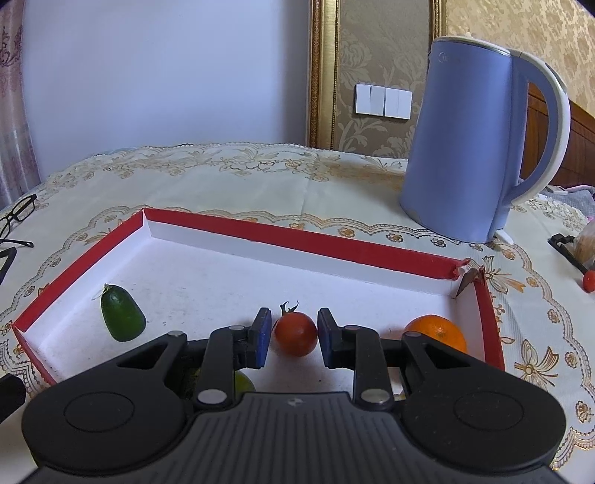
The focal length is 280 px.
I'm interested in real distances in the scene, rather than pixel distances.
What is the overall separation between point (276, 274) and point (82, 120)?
1066 millimetres

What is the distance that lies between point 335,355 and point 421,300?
0.137 m

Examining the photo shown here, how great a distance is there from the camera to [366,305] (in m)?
0.200

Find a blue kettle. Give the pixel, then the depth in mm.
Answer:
(480, 141), 222 mm

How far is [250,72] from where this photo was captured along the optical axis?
0.719m

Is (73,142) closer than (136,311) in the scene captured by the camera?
No

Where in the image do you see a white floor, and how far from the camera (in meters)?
(279, 193), 0.364 meters

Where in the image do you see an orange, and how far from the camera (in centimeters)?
(439,331), 14.0 centimeters

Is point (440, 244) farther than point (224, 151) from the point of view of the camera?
No

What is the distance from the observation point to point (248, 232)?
0.771ft

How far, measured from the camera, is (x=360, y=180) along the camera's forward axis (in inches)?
16.15

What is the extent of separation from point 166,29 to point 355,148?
2.410 feet

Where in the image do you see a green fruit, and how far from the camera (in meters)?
(122, 312), 0.157 meters

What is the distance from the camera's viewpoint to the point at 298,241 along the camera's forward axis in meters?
0.225

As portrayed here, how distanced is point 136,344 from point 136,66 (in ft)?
3.069

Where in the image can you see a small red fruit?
(588,280)

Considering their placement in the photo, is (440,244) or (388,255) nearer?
(388,255)

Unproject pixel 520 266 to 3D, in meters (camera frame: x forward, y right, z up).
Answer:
(0.240, 0.257, -0.020)

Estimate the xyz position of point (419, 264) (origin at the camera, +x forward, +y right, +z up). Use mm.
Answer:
(202, 97, -12)

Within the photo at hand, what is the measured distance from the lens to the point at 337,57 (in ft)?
2.061

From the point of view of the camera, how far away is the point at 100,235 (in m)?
0.277

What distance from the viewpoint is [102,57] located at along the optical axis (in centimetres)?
61.8

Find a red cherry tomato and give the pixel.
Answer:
(296, 333)
